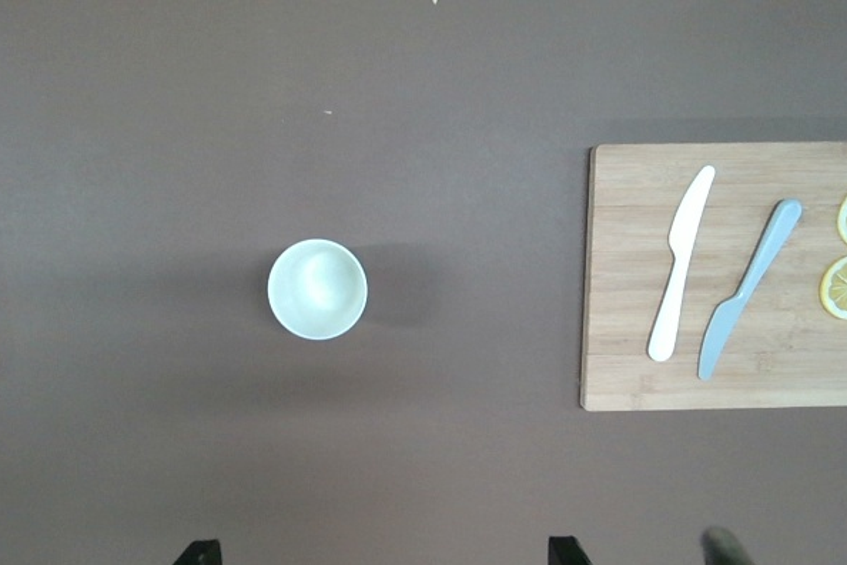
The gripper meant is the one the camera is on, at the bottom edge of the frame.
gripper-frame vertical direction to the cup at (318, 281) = up
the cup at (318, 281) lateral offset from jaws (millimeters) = left 78
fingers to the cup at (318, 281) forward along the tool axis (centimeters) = 34.1
